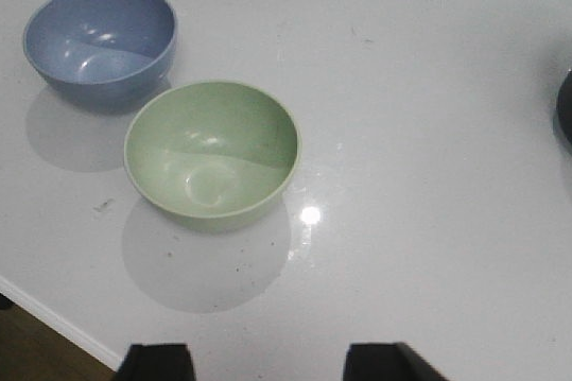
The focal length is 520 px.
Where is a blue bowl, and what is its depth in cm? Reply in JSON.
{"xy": [103, 52], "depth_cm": 53.1}
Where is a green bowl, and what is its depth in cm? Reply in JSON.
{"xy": [211, 148], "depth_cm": 45.3}
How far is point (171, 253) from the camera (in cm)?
41.8
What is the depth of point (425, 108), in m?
0.493
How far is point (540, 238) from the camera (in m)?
0.424
